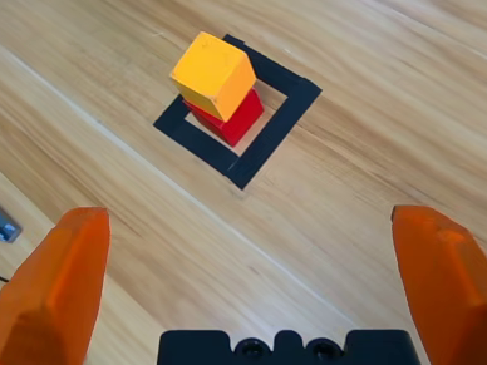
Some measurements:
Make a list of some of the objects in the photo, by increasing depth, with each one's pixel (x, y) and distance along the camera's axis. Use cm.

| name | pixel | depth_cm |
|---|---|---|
| orange cube | [214, 75] | 32.6 |
| red cube | [250, 109] | 37.5 |
| black square tape outline | [300, 93] | 39.4 |

